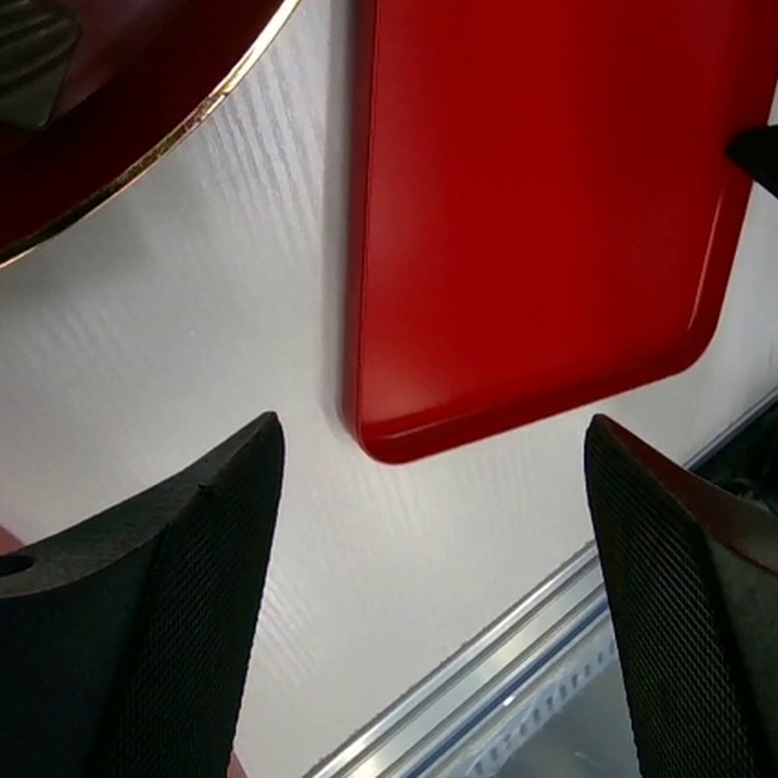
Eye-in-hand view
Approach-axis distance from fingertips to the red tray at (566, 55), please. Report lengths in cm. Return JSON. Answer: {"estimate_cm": 13.5}
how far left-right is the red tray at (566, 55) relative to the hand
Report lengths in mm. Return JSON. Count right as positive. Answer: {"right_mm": 42}
